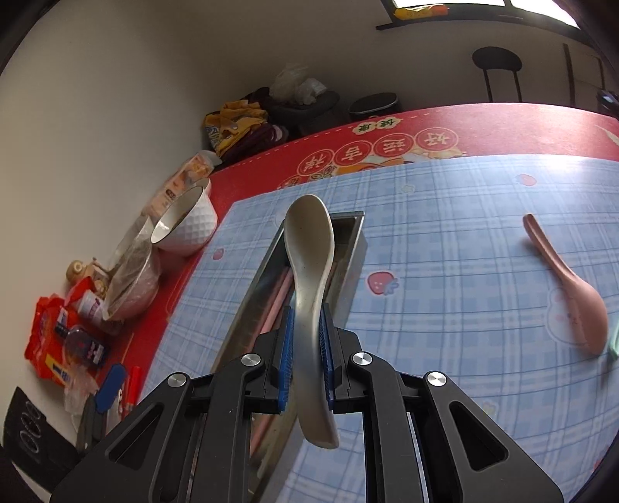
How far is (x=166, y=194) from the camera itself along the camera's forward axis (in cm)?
60.6

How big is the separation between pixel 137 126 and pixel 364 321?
0.91m

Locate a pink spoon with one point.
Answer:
(588, 307)

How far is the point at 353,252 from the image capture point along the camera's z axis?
0.628ft

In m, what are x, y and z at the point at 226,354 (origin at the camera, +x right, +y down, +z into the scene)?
(-0.069, 0.085, 0.191)

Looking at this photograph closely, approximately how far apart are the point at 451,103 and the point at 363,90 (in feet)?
1.42

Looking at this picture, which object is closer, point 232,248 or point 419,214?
point 419,214

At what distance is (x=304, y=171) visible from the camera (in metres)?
0.40

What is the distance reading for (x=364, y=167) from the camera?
12.95 inches

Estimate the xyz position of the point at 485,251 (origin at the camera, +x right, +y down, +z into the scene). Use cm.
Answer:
(16.1, -0.5, 16.9)

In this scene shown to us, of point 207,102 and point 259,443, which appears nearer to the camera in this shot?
point 259,443

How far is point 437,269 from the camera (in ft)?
0.61

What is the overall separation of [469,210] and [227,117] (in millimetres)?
944

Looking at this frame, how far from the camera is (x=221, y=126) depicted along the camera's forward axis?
81.8cm

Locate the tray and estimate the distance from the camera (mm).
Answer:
[350, 267], 201 mm

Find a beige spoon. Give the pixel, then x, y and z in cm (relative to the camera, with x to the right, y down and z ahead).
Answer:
(310, 248), at (0.3, -0.5, 14.0)

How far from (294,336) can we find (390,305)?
0.11 metres

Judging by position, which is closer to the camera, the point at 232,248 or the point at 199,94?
the point at 232,248

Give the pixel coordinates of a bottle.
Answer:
(83,344)

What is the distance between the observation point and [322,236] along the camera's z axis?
13.9cm

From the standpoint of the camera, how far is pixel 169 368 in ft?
0.87
